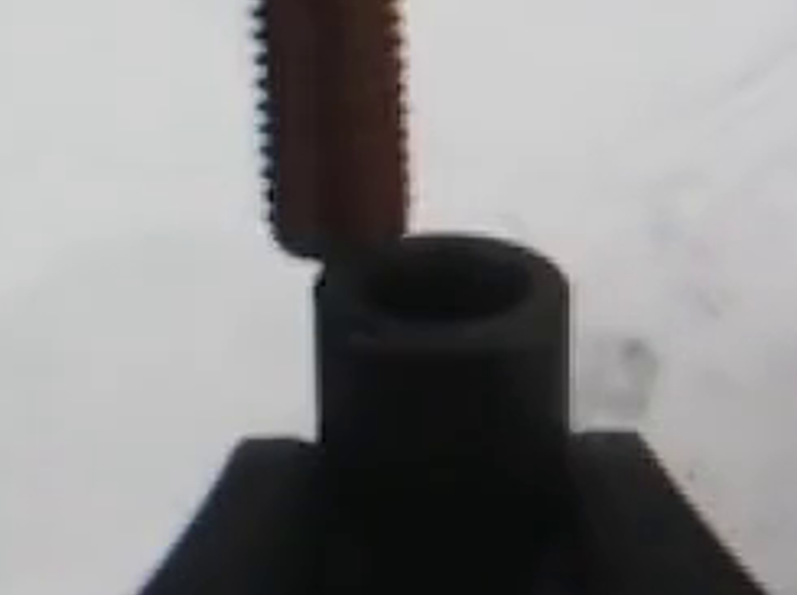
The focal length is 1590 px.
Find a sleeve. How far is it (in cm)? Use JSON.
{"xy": [434, 541], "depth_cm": 10.4}
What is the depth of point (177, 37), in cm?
57.6
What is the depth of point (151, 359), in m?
0.434
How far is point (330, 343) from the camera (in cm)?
10.5
